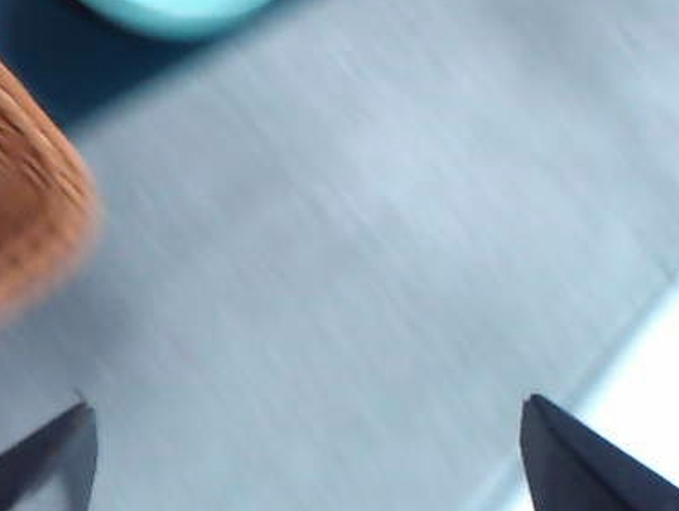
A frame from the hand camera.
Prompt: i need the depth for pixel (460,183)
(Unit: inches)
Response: 17.0 in

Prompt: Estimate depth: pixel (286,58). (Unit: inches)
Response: 16.5 in

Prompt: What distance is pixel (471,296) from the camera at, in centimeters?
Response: 41.2 cm

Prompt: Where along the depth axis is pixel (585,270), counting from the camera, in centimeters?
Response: 44.4 cm

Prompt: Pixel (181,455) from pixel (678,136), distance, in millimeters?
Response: 352 mm

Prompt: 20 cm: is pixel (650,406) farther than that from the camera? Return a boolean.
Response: true

